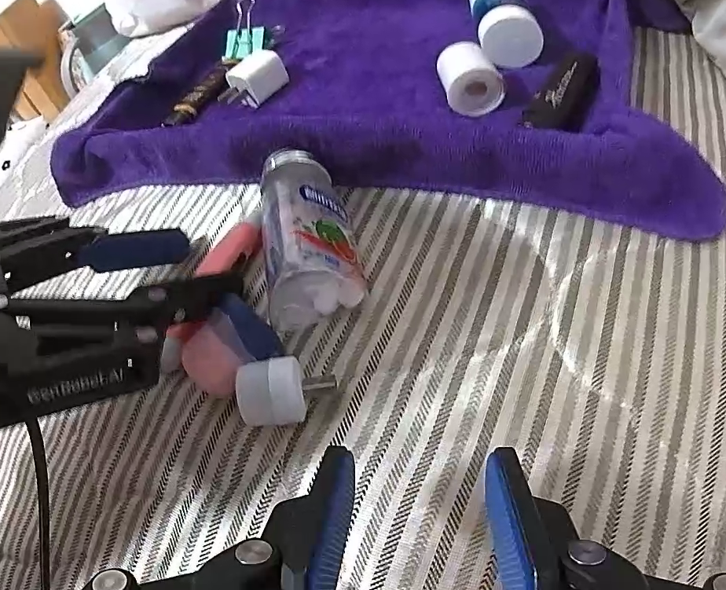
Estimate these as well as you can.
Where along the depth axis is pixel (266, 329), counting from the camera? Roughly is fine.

around 0.18 m

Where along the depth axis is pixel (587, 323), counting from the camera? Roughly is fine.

around 0.16 m

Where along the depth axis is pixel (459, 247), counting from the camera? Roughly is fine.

around 0.20 m

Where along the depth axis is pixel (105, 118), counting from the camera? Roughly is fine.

around 0.30 m

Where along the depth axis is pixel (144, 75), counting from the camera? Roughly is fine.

around 0.32 m

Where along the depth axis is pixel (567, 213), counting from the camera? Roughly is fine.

around 0.19 m

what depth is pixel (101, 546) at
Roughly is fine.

around 0.16 m

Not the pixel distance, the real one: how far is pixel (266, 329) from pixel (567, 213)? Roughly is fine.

around 0.13 m

